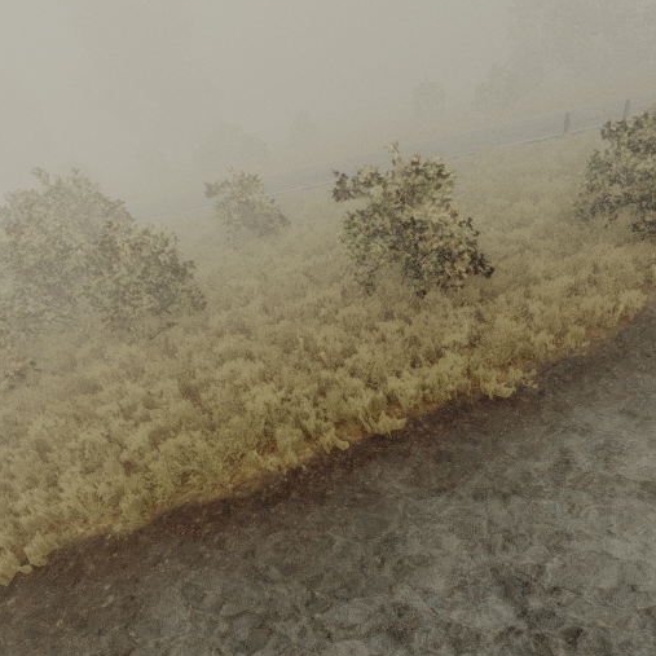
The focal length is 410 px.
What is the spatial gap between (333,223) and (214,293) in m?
5.11

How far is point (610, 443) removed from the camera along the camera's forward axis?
17.1 feet

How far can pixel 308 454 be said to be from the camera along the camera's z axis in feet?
18.7

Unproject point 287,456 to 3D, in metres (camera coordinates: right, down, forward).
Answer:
(-0.57, 1.80, 5.65)

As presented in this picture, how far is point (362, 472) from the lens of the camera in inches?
211

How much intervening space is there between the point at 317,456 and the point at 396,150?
5.75 m

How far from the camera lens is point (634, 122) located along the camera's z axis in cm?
911

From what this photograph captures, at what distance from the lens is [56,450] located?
245 inches

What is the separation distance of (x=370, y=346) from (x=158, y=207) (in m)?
21.9

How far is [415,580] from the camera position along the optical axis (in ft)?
13.4

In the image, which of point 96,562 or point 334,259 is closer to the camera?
point 96,562

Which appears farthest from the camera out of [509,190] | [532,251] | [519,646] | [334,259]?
[509,190]

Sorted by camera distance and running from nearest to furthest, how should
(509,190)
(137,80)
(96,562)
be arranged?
(96,562)
(509,190)
(137,80)

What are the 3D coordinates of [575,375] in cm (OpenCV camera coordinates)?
(366, 74, 635)

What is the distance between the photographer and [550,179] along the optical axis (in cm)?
1478

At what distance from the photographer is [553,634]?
356 centimetres

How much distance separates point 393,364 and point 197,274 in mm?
7993

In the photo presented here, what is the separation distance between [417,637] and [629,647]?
1723 millimetres

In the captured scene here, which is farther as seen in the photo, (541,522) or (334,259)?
(334,259)

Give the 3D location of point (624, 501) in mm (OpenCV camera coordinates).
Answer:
(3191, 1890, 4535)

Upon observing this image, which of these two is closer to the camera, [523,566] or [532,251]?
[523,566]

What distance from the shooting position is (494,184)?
15.2 metres
